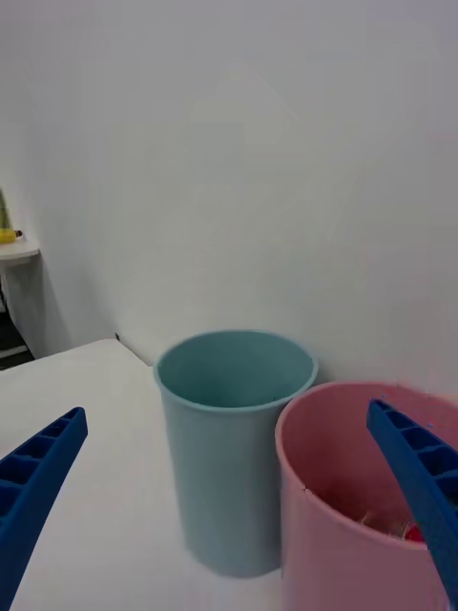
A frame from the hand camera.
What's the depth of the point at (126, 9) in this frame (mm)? Approx. 558 mm.
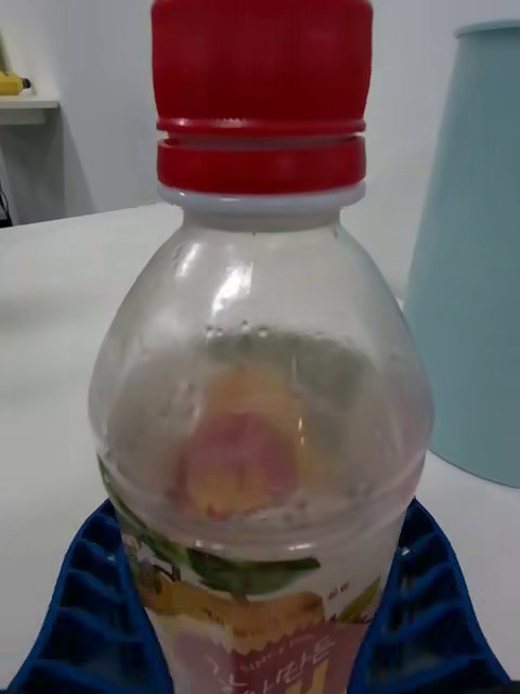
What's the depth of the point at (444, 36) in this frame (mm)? Approx. 346 mm.
